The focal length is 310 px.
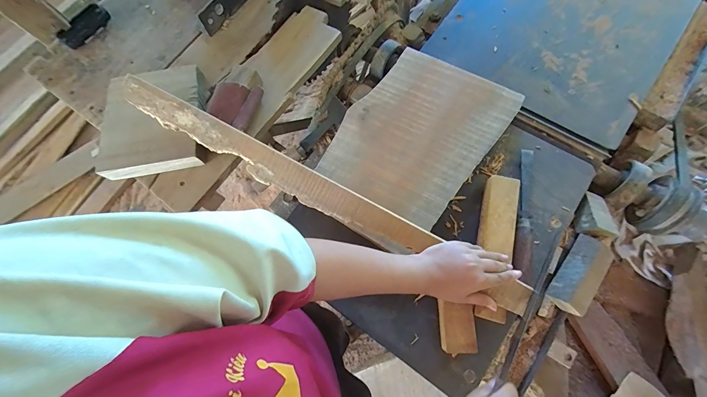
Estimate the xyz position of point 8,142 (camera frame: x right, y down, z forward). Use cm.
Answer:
(-194.7, -31.7, 172.8)

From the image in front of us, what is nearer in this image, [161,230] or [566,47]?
[161,230]

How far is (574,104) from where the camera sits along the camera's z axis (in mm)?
561

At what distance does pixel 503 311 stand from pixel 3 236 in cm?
49.9

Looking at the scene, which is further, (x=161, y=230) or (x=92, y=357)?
(x=161, y=230)

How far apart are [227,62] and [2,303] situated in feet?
1.912

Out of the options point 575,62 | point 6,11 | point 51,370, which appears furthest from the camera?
point 6,11

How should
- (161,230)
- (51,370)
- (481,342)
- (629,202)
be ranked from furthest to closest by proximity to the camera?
(629,202)
(481,342)
(161,230)
(51,370)

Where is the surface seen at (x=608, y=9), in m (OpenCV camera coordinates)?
(0.514, -0.381, 0.616)

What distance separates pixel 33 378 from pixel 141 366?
1.64 inches

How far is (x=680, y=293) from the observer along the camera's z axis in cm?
85.7

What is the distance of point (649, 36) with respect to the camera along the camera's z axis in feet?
1.939

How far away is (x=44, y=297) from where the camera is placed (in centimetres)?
13.6

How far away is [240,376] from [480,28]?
0.711m

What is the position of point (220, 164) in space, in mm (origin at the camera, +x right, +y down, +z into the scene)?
(-230, -59, 530)

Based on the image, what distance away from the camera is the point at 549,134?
553mm

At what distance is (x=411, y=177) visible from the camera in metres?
0.524

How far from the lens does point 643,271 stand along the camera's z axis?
0.964 metres

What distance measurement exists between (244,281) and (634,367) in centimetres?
110.7

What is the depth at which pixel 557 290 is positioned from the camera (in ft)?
1.526

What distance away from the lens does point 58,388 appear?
130 millimetres

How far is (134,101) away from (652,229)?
0.910 metres

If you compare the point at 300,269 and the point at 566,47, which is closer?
the point at 300,269
